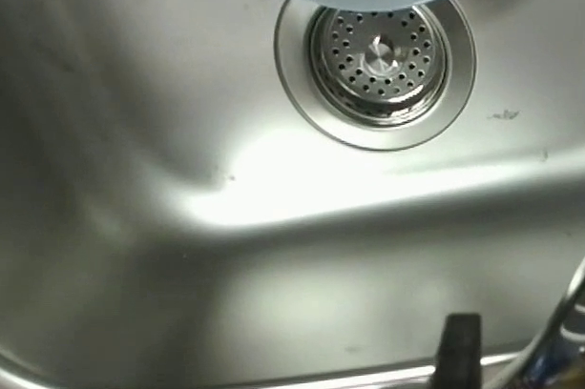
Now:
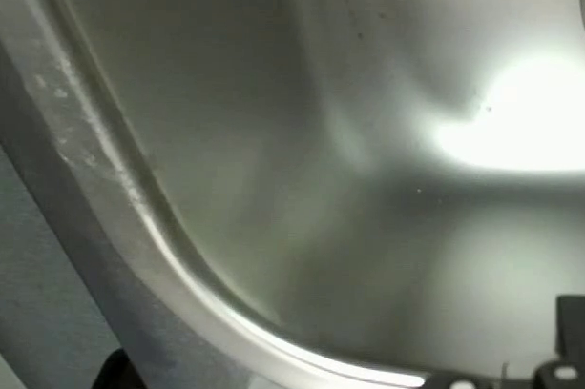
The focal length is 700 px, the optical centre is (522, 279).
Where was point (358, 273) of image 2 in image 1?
[134, 329]
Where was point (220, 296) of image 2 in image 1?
[4, 366]
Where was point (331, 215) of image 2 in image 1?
[102, 288]
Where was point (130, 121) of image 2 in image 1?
out of view
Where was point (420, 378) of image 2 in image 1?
out of view
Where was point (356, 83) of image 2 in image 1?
[107, 177]
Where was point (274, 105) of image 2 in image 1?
[28, 205]
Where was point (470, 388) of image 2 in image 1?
on the gripper
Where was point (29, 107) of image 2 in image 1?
out of view
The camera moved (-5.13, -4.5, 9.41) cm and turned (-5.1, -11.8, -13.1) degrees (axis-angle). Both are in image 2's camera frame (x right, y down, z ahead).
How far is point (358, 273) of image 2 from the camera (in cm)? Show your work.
In image 1: (134, 329)
Lens distortion: small
With the camera's turn undone = (134, 329) rotated by (5.1, 11.8, 13.1) degrees = (309, 199)
Disparity in y = 199 - 273 = -74 px
Pixels from centre = 199 - 279 = -80 px
Depth = (focal length × move down - pixels from centre × move ahead) / disparity = (700 × (-4.5) - (-80) × 9.41) / (-74) = (-3150 - (-752.8)) / (-74) = -2397.2 / (-74) = 32.4 cm
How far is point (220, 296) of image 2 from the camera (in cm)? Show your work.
In image 1: (4, 366)
Lens distortion: small
With the camera's turn undone = (4, 366) rotated by (5.1, 11.8, 13.1) degrees = (200, 207)
Disparity in y = 207 - 296 = -89 px
Pixels from centre = 207 - 279 = -72 px
Depth = (focal length × move down - pixels from centre × move ahead) / disparity = (700 × (-4.5) - (-72) × 9.41) / (-89) = (-3150 - (-677.52)) / (-89) = -2472.48 / (-89) = 27.8 cm
